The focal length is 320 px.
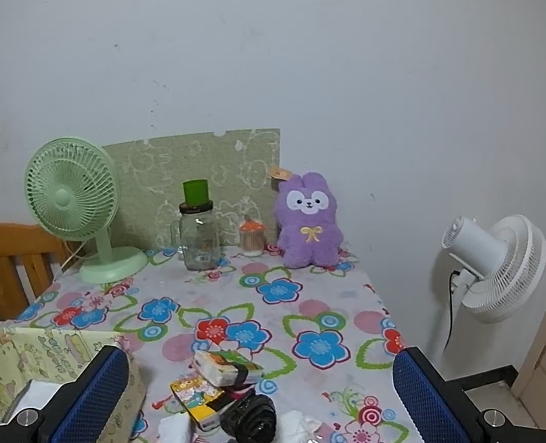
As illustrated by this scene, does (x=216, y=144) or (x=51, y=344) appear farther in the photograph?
(x=216, y=144)

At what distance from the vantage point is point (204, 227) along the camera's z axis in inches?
25.47

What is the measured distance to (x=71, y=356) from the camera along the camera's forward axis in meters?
0.302

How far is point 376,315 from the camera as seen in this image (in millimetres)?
486

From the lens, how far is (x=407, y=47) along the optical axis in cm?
66.3

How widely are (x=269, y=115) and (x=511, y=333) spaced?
1211 mm

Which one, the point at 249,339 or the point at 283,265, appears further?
the point at 283,265

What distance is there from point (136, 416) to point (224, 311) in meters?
0.252

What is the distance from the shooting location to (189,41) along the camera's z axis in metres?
0.650

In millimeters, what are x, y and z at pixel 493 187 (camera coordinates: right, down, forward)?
(649, -121, 776)

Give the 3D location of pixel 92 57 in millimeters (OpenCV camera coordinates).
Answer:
(-447, -435, 637)

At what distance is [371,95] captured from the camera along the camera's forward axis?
70.4 cm

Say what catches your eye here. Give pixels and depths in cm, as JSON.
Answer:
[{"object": "white tissue pack", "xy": [176, 437], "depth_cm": 24.8}, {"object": "pale yellow fabric box", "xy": [67, 354], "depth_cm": 30.1}]

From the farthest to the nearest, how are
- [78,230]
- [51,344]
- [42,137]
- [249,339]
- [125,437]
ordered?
1. [42,137]
2. [78,230]
3. [249,339]
4. [51,344]
5. [125,437]

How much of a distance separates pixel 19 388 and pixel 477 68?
3.864 feet

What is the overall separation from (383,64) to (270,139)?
13.43 inches

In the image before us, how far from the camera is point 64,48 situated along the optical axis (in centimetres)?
61.7

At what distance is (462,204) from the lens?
2.595ft
